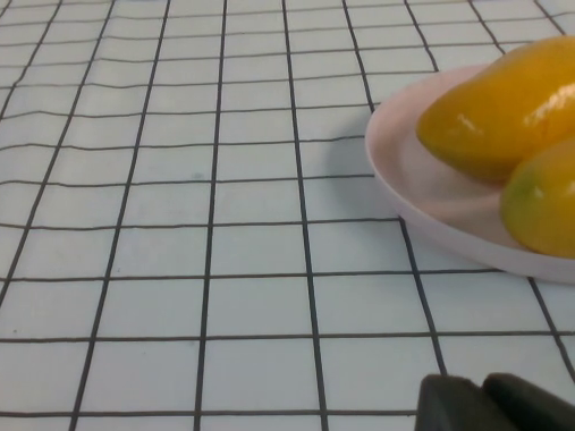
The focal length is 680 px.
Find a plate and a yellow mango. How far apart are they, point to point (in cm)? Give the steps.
Plate: at (453, 209), depth ≈ 34.4 cm
Yellow mango: at (538, 197), depth ≈ 26.9 cm
Difference in the image plane ≈ 0.7 cm
Depth difference = 34.4 − 26.9 = 7.5 cm
Total distance = √(difference in the image plane² + depth difference²) = √(0.7² + 7.5²) = 7.5 cm
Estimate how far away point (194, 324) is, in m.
0.302
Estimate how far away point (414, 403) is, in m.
0.262
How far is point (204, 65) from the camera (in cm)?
49.0
